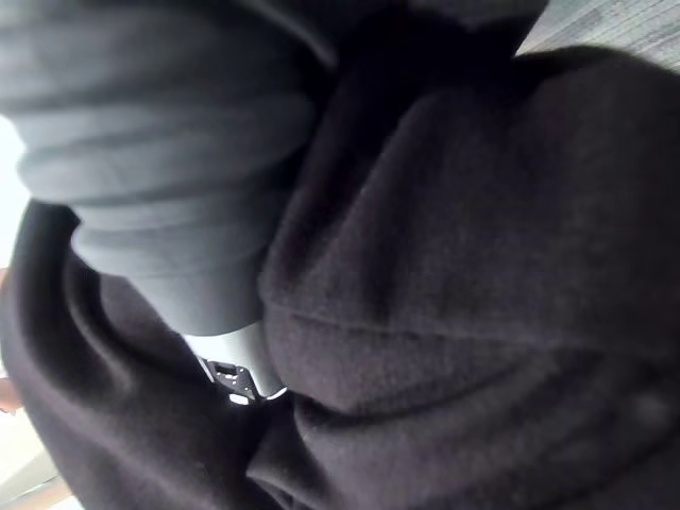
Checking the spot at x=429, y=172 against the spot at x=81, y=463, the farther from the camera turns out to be the spot at x=81, y=463.
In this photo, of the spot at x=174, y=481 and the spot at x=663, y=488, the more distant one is the spot at x=174, y=481.
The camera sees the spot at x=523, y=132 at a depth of 2.1 inches.
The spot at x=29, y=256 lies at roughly 3.0 inches from the camera.
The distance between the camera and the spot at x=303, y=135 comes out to 2.4 inches.
